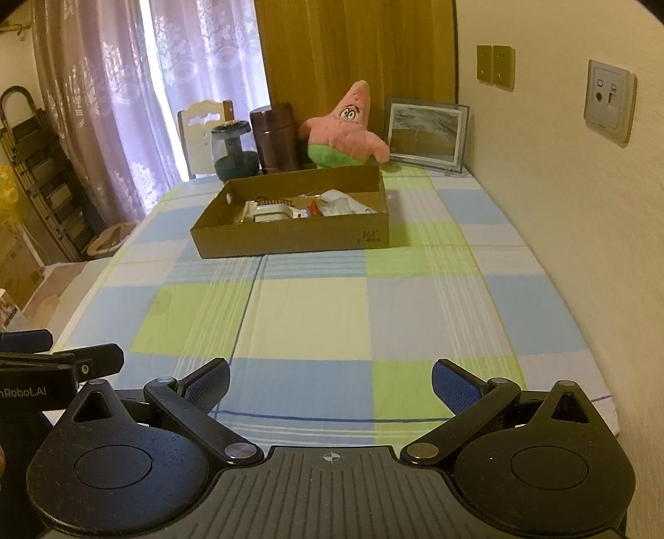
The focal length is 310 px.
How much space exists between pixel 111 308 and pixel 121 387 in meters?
0.188

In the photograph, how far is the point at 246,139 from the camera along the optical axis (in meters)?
0.755

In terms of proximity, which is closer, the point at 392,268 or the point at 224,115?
the point at 392,268

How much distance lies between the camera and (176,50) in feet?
3.816

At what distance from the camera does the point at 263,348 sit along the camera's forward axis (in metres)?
0.373

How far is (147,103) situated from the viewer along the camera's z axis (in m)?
1.341

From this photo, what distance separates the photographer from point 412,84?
670 millimetres

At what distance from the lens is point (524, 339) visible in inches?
13.07

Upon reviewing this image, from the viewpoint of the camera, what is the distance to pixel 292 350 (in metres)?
0.367

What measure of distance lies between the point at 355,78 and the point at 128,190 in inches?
71.16

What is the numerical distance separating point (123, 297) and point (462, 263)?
58.9cm

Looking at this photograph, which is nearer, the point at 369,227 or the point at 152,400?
the point at 152,400

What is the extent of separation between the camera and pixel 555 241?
38.1 cm

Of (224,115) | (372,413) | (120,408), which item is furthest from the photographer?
(224,115)

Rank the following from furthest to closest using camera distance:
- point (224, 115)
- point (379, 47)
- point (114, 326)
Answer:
point (224, 115) → point (379, 47) → point (114, 326)

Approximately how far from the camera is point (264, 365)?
354 mm

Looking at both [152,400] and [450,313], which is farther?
[450,313]

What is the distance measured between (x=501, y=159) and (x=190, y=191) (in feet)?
2.603

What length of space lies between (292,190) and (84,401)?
2.117 ft

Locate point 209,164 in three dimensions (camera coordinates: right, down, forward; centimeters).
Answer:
(-62.8, -62.6, 142.1)

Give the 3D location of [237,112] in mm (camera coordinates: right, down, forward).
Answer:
(-521, -963, 1467)

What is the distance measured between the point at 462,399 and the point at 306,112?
0.816 meters

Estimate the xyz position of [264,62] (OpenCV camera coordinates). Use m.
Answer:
(-0.173, -0.579, 0.637)
